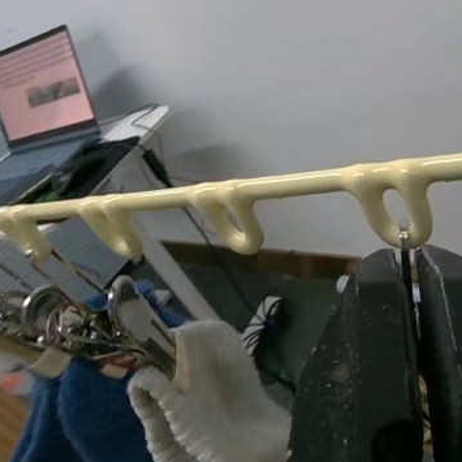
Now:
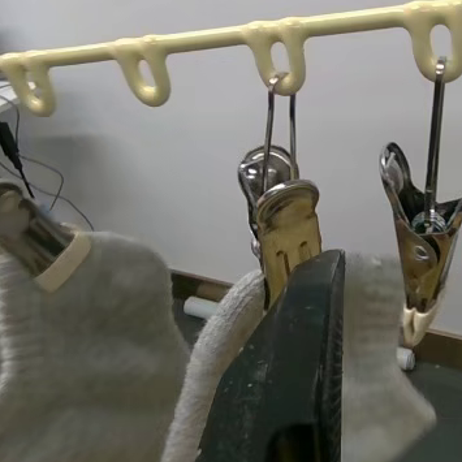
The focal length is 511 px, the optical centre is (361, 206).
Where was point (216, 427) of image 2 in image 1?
on the gripper
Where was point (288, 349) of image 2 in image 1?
on the gripper
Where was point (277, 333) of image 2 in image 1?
on the gripper
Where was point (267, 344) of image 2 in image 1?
on the gripper
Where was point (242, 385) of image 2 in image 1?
on the gripper
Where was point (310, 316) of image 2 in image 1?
on the gripper
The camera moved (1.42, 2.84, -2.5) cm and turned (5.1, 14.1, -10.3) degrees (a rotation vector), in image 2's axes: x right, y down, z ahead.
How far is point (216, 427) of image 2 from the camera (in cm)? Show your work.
Same point in image 1: it moves with the camera, so can't triangulate
Depth: about 6.2 cm
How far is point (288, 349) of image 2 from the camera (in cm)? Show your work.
Same point in image 1: it moves with the camera, so can't triangulate
Depth: about 7.0 cm
